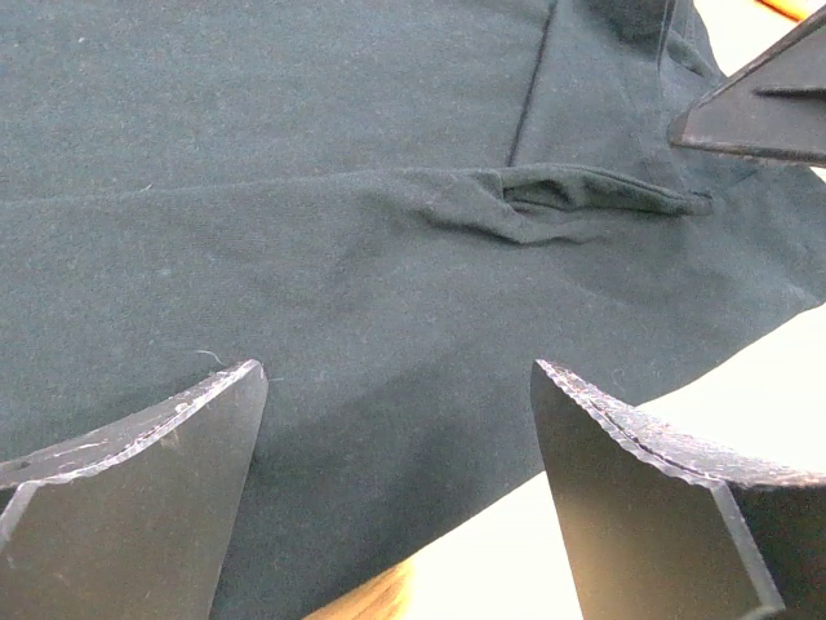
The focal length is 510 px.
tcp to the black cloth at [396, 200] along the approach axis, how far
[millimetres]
76
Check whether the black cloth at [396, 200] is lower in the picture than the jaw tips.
no
